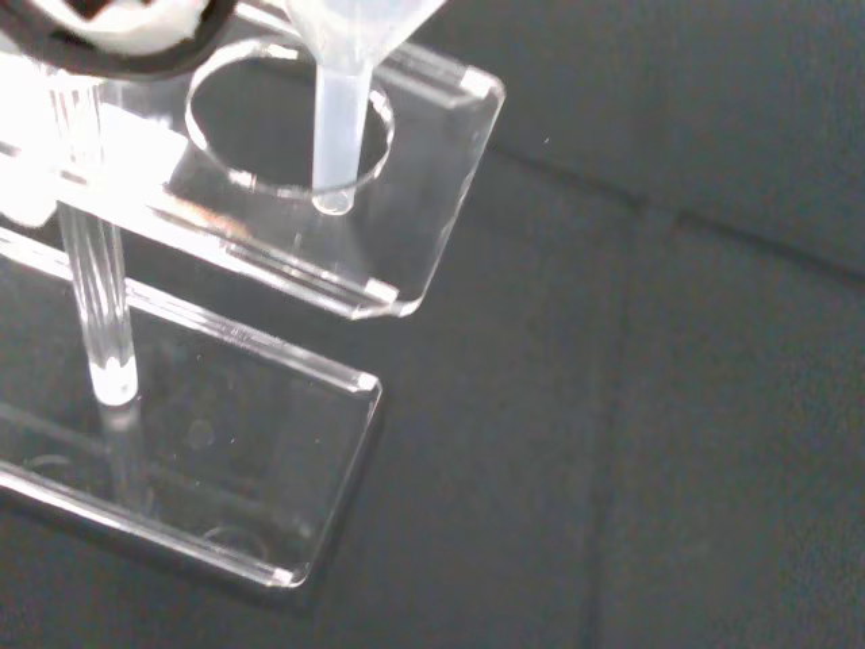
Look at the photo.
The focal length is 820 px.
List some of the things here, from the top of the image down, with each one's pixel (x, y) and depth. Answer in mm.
1. translucent plastic funnel: [346, 38]; 181 mm
2. clear glass tube: [92, 245]; 249 mm
3. clear acrylic rack: [150, 415]; 338 mm

